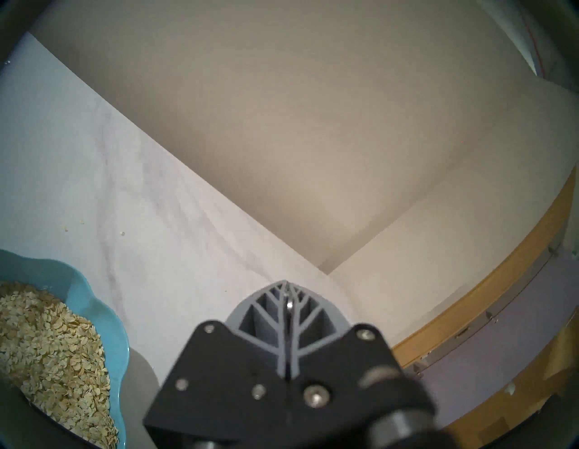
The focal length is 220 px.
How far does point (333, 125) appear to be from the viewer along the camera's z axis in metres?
0.929

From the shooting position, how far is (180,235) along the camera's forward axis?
18.60 inches

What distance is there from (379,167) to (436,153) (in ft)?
1.192

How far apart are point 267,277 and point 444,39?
1268mm

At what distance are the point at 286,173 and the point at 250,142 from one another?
8.42 inches

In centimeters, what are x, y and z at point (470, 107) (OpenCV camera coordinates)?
(97.7, -62.3, 98.8)

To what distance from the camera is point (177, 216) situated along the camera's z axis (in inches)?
20.18

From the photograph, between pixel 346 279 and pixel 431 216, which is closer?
pixel 431 216

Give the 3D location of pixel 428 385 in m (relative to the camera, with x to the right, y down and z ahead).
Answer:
(1.163, 1.340, 1.528)

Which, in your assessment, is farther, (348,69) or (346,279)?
(346,279)

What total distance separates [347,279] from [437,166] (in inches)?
33.03

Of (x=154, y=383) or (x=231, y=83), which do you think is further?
(x=231, y=83)

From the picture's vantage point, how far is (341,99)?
0.874m

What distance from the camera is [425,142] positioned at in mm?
1064

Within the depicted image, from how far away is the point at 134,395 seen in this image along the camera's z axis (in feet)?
0.650

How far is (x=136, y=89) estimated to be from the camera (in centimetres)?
68.8

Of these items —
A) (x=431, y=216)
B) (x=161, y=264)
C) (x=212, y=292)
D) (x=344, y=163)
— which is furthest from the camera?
(x=431, y=216)

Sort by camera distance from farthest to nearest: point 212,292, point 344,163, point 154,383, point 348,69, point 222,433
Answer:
point 344,163, point 348,69, point 212,292, point 154,383, point 222,433

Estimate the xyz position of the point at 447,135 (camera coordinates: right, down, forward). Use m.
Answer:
(0.851, -0.470, 1.062)

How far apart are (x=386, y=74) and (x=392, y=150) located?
35.2 cm

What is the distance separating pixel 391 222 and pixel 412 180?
0.889ft

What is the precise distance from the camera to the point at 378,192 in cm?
117.7

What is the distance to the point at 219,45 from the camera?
26.75 inches
